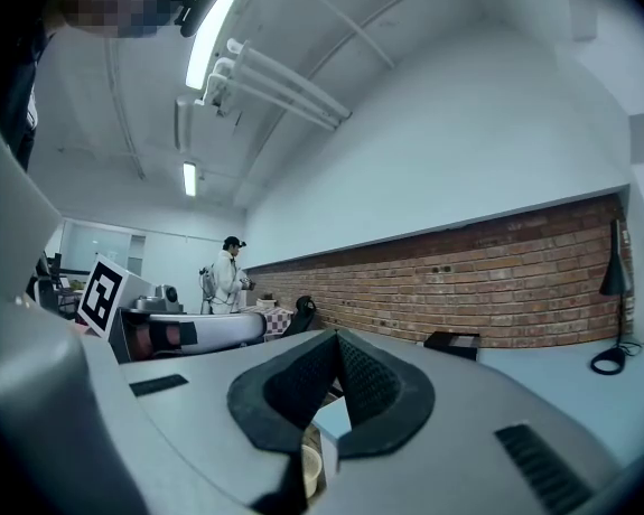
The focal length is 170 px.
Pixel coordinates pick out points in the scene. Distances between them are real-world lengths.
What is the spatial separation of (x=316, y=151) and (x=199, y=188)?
3388 mm

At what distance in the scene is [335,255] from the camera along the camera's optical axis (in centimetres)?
161.0

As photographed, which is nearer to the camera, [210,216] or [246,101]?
[246,101]

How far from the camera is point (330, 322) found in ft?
5.191

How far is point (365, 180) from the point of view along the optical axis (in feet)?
3.893

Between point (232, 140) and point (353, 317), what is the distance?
3.118 meters

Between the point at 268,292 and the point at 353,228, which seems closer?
the point at 353,228

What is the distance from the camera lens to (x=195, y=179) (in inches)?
101.48

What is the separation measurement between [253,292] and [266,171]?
266.0 cm

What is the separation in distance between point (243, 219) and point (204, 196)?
124.5cm

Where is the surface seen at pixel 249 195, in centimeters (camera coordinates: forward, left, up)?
(378.0, 179.0, 148.2)

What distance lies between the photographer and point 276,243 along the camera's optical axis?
248.0cm

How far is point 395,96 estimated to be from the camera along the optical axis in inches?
37.11

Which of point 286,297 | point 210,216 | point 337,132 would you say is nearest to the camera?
point 337,132

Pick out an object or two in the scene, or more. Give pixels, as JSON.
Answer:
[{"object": "paper cup", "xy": [309, 469]}]

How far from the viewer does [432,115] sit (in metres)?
0.728

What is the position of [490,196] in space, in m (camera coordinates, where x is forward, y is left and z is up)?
(0.535, -0.786, 0.278)

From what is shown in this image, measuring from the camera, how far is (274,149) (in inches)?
91.66
